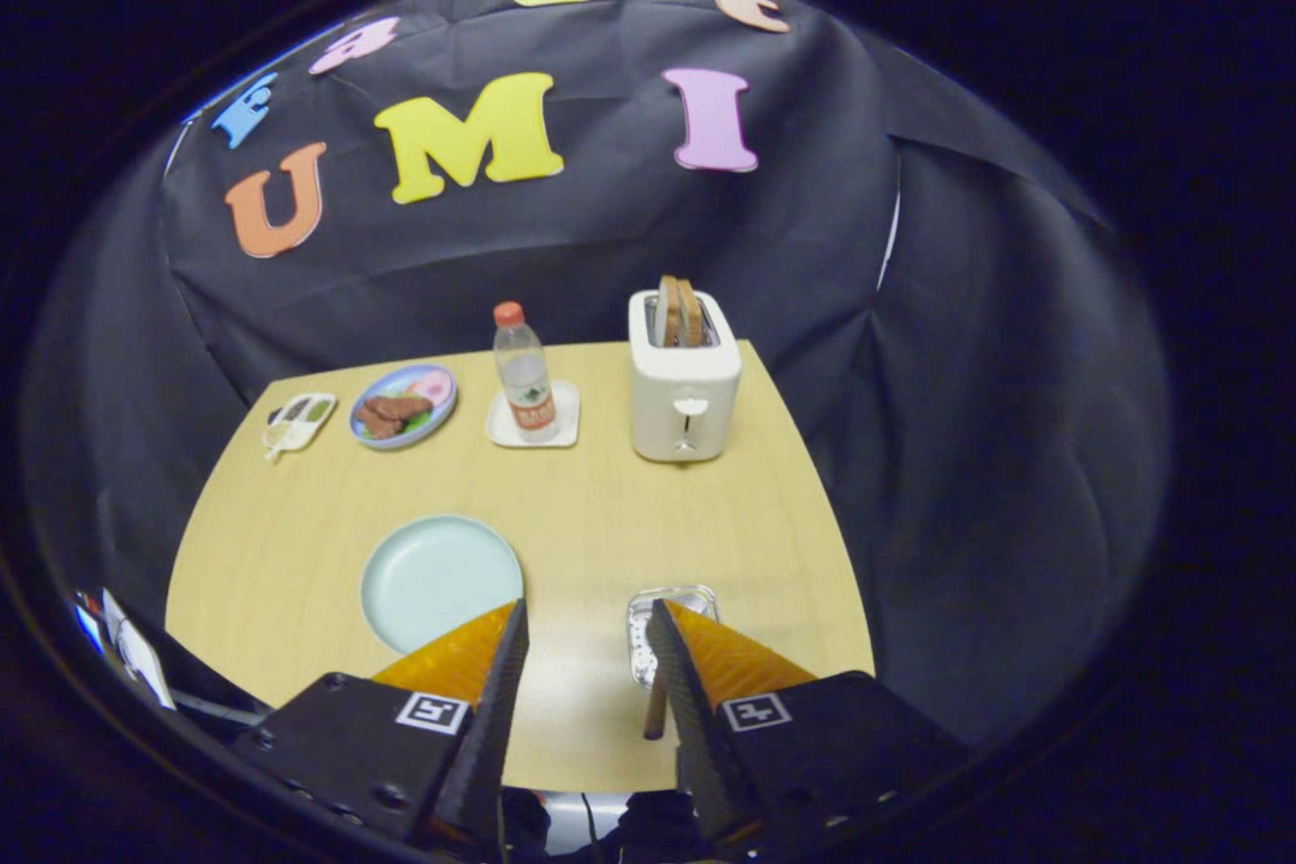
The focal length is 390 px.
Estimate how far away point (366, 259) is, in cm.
61.9
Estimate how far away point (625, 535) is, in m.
0.440
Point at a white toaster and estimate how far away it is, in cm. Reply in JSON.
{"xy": [682, 381], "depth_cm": 39.2}
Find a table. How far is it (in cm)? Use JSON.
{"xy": [585, 505], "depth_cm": 47.7}
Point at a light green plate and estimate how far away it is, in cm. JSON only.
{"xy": [441, 583], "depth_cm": 40.0}
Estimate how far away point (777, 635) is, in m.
0.324
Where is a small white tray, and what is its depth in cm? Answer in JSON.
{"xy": [299, 423], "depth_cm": 60.6}
